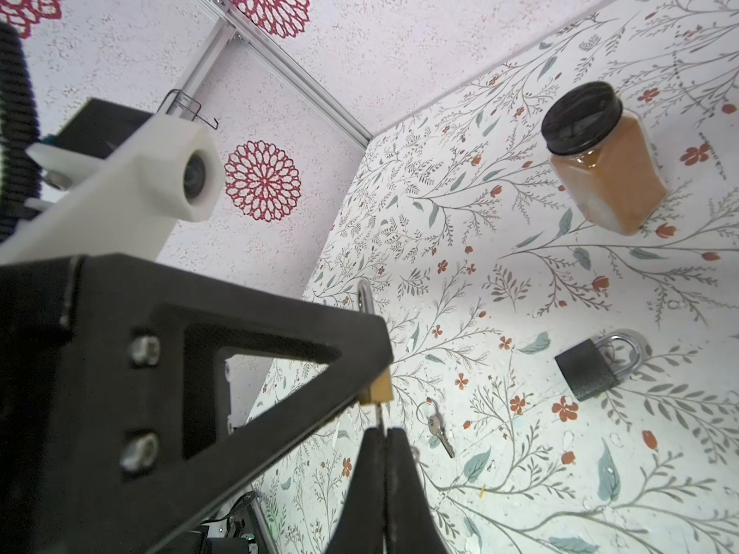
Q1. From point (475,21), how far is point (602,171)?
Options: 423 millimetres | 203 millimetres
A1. 423 millimetres

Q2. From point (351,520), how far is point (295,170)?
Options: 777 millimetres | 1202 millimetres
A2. 777 millimetres

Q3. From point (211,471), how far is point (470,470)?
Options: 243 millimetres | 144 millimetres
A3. 243 millimetres

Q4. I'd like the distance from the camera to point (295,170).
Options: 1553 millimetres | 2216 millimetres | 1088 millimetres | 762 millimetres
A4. 762 millimetres

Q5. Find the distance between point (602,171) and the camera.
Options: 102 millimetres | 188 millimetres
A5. 188 millimetres

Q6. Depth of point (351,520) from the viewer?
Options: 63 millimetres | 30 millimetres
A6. 63 millimetres

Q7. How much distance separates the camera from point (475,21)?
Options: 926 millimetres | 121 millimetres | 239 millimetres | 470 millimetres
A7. 470 millimetres

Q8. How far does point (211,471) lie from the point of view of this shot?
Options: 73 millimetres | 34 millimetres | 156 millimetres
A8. 73 millimetres

